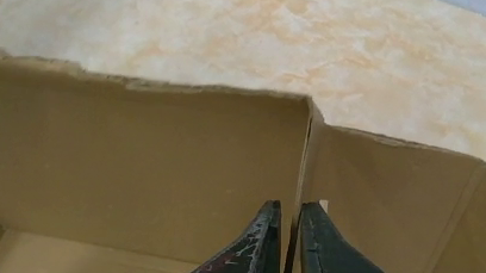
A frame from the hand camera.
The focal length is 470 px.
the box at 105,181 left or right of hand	left
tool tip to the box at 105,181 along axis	7.9cm
